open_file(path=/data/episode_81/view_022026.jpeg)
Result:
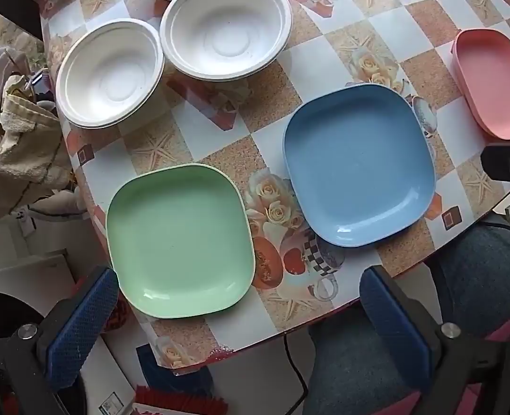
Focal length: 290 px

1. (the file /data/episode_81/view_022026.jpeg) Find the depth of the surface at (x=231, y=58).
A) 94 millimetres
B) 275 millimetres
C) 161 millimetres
B
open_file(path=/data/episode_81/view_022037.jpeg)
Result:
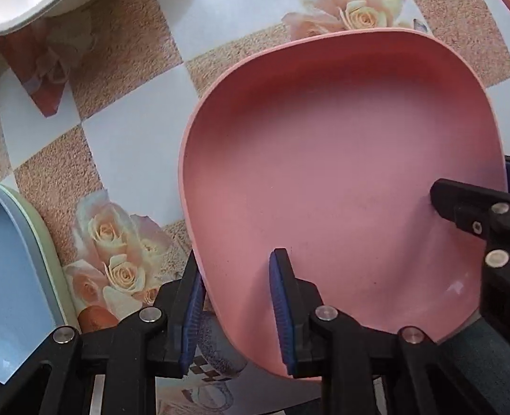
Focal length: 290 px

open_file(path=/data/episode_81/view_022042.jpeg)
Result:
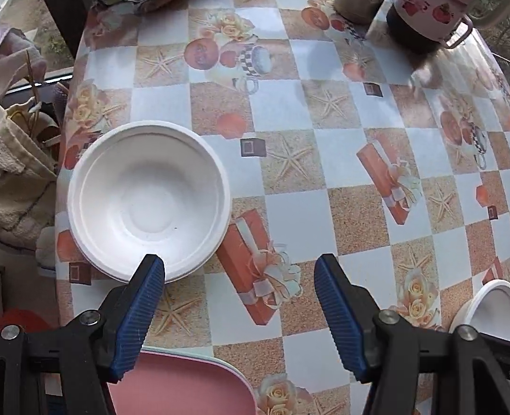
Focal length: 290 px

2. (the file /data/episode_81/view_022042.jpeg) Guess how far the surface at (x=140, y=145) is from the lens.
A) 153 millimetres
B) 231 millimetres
B
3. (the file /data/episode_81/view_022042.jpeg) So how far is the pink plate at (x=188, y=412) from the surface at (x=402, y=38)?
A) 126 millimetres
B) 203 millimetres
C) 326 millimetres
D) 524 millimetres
D
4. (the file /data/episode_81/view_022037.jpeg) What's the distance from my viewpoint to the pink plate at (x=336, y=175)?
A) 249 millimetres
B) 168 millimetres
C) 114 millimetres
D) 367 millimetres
C
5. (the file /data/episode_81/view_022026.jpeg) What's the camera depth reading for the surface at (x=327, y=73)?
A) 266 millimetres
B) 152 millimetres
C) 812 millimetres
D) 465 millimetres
A
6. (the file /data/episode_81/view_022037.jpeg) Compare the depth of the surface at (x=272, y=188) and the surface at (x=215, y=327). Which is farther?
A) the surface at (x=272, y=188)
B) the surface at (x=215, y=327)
B
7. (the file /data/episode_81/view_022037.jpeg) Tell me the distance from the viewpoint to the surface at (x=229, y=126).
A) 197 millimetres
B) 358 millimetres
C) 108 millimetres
C
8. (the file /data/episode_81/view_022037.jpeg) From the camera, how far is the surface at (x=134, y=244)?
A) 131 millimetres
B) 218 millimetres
A
